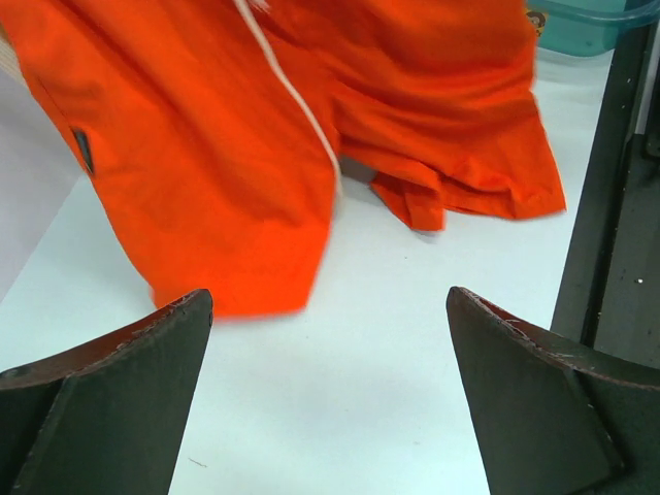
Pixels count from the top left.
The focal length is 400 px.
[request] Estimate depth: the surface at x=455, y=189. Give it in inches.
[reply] 18.7 in
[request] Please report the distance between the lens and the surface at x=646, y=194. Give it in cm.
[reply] 45.7 cm
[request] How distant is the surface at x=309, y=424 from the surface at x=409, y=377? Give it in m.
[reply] 0.121 m
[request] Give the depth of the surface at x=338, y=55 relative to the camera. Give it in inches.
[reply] 14.9 in
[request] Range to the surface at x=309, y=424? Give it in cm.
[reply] 44.0 cm
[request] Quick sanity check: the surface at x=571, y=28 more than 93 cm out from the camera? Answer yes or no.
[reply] No
